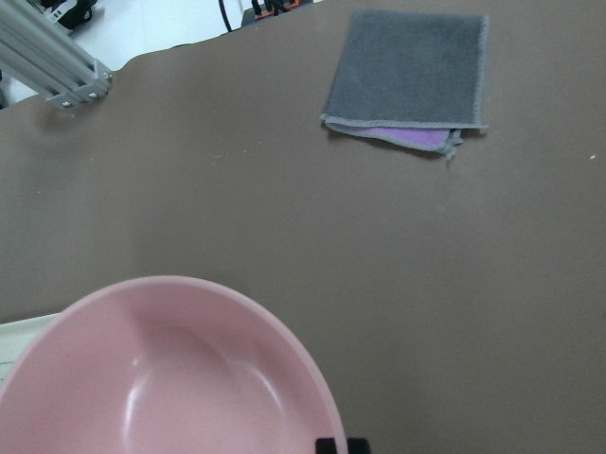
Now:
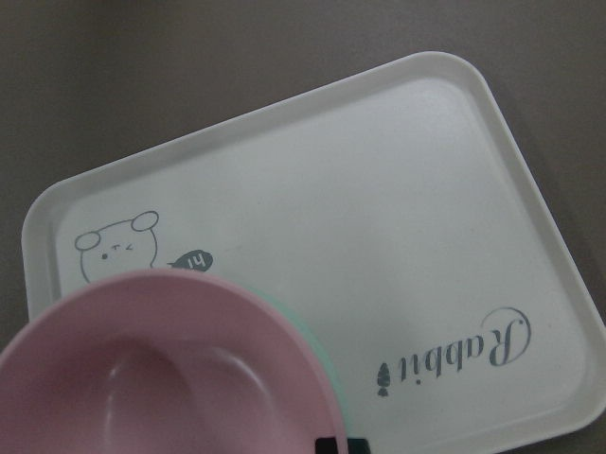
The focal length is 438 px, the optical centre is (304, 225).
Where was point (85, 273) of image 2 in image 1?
out of view
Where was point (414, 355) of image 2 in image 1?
out of view
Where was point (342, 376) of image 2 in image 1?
out of view
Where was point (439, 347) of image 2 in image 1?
out of view
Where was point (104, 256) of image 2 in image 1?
out of view
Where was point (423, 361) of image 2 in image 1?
out of view
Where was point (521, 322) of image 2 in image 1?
out of view
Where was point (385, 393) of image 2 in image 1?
out of view
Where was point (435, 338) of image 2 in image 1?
out of view
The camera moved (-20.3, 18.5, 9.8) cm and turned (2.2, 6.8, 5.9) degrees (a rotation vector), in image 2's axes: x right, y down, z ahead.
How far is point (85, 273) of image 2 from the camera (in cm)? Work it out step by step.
Match in image 1: out of view, so can't triangulate
Depth by eye ≈ 28.3 cm
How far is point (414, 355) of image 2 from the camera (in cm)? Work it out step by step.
Match in image 1: out of view, so can't triangulate
Depth by eye ≈ 23.8 cm
